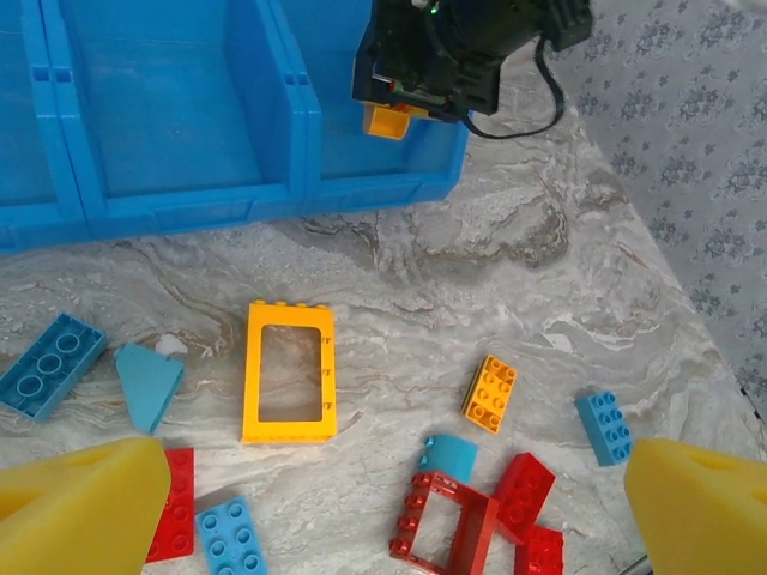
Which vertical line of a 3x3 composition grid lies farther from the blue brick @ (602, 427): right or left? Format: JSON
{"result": "left"}
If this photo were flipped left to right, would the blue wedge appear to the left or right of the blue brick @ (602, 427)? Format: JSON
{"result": "right"}
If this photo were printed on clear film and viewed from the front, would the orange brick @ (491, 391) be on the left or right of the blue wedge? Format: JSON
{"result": "right"}
